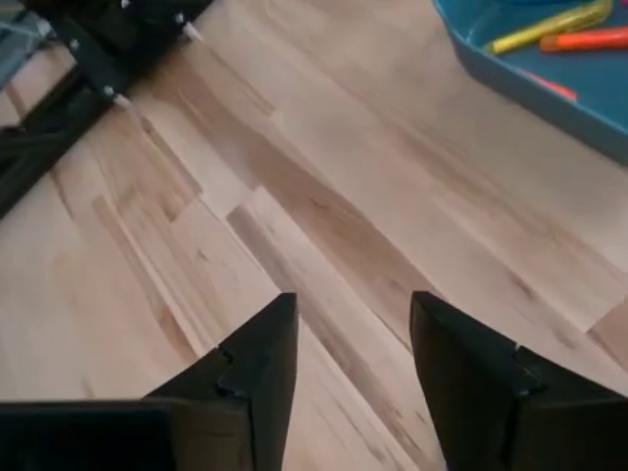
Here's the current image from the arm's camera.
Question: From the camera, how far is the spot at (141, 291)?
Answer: About 389 mm

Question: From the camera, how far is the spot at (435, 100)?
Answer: About 336 mm

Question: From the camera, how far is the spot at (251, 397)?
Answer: About 61 mm

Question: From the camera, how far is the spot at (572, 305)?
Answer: About 262 mm

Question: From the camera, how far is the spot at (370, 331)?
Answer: About 303 mm

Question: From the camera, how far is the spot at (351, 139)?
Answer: About 354 mm

